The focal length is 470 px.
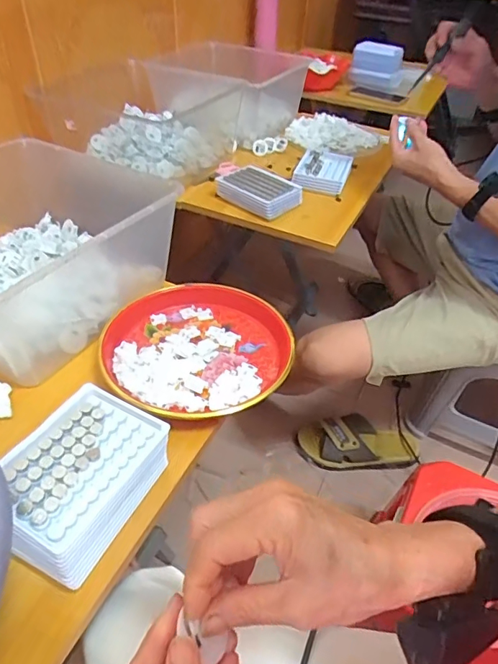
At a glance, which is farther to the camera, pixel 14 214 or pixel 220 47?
pixel 220 47

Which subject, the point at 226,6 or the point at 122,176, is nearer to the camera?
the point at 122,176

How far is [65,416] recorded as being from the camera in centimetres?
41.2

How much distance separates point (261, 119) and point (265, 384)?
28.07 inches

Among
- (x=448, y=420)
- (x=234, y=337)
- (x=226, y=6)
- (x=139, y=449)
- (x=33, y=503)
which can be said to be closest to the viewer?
(x=33, y=503)

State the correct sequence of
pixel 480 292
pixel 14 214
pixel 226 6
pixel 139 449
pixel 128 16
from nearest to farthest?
pixel 139 449
pixel 14 214
pixel 480 292
pixel 128 16
pixel 226 6

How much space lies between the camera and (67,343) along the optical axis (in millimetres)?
553

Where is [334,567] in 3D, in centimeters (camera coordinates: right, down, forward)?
(4.3, 11.7, 23.3)

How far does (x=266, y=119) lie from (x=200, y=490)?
2.651 feet

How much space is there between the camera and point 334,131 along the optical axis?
1.05m

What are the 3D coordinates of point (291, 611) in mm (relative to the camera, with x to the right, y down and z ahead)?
(21, 137, 230)

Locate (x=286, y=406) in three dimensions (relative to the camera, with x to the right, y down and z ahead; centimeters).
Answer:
(9.2, 18.2, 114.6)

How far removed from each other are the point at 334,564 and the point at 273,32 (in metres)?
1.41

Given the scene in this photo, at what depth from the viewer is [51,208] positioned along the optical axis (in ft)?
2.32

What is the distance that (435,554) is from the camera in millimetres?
256

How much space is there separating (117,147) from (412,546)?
86.8cm

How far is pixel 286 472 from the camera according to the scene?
3.392 ft

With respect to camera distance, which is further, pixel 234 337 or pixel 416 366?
pixel 416 366

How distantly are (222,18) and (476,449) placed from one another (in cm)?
122.2

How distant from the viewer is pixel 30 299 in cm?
55.7

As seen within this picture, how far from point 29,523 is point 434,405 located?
0.92 metres

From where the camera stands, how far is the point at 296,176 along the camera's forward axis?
0.87 meters

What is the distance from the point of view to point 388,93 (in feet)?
4.28
